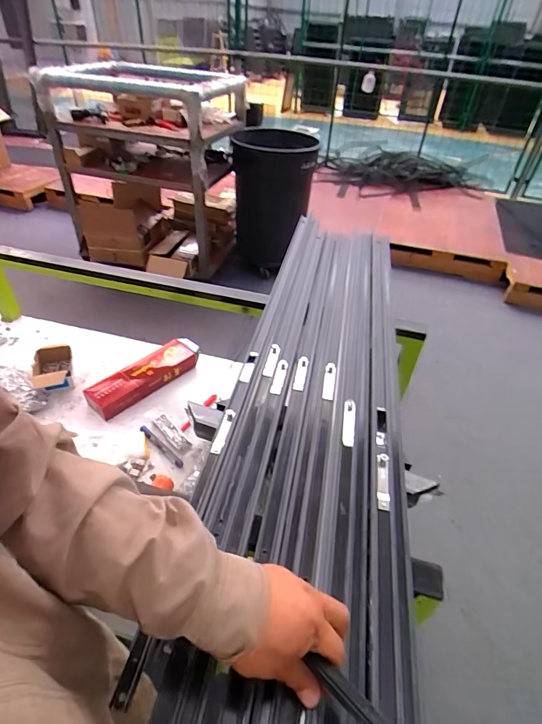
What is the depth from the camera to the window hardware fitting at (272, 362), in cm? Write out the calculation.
Edge pixels: (277, 344), (266, 377)
Physical span across the view ≈ 6.5 cm
Apparent span = √((277 − 266)² + (377 − 344)²) = 35 px
Focal length ≈ 400 px
Depth = focal length × physical span ÷ apparent span = 400 × 6.5 ÷ 35 = 74.3 cm
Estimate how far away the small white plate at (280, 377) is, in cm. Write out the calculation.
Edge pixels: (284, 360), (274, 394)
Physical span across the view ≈ 6.5 cm
Apparent span = √((284 − 274)² + (394 − 360)²) = 35 px
Depth = focal length × physical span ÷ apparent span = 400 × 6.5 ÷ 35 = 74.3 cm
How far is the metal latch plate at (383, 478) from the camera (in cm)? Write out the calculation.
Edge pixels: (383, 453), (383, 510)
Physical span across the view ≈ 7.8 cm
Apparent span = 510 − 453 = 57 px
Depth = focal length × physical span ÷ apparent span = 400 × 7.8 ÷ 57 = 54.7 cm
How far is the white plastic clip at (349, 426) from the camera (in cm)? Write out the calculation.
Edge pixels: (350, 399), (347, 447)
Physical span across the view ≈ 7.3 cm
Apparent span = √((350 − 347)² + (447 − 399)²) = 48 px
Depth = focal length × physical span ÷ apparent span = 400 × 7.3 ÷ 48 = 60.8 cm
